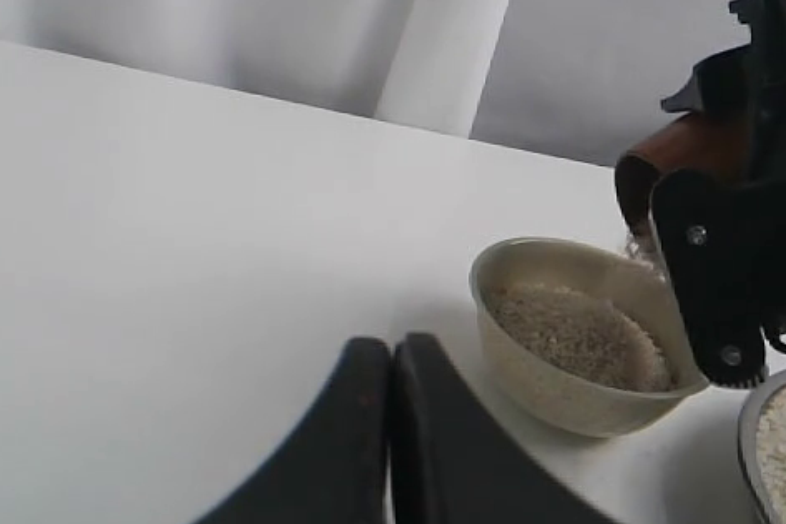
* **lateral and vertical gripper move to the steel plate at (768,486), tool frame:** Right: 15.8cm, down: 15.7cm.
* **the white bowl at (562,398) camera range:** 36.9cm.
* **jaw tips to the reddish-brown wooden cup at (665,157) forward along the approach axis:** 21.1cm.
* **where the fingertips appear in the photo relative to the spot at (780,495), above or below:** Above.
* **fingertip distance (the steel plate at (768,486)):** 28.7cm.
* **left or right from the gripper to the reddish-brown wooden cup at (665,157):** Right.
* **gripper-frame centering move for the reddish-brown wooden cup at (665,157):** Right: 11.0cm, down: 2.3cm.
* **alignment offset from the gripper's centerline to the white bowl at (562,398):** Right: 7.8cm, down: 13.7cm.
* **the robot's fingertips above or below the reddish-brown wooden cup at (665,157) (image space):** Below.
